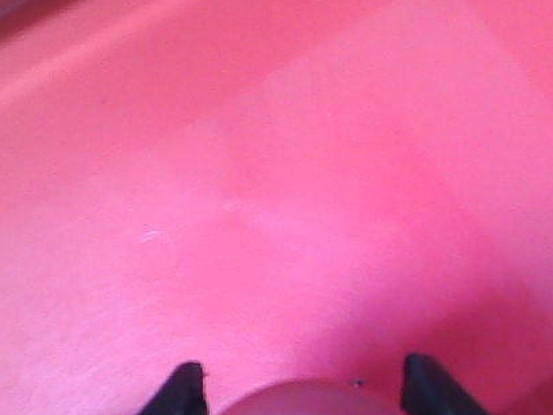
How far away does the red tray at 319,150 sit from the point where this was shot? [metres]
Roughly 0.210 metres
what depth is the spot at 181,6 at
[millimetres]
Roughly 236 millimetres
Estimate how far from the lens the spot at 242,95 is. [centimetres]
Roughly 22.1 centimetres
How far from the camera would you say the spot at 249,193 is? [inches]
Roughly 8.2 inches
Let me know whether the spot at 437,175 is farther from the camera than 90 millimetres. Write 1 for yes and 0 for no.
1
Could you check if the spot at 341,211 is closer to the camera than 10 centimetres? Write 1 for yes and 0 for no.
0
